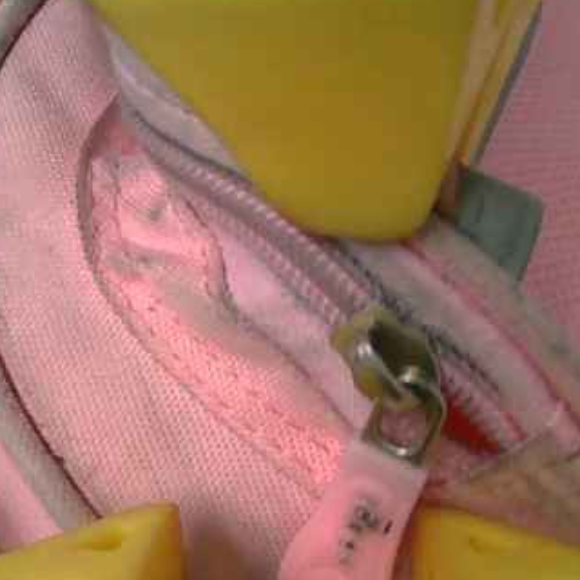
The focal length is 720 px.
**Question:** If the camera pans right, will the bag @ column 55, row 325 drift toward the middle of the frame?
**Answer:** No.

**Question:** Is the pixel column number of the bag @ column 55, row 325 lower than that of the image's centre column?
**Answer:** Yes.

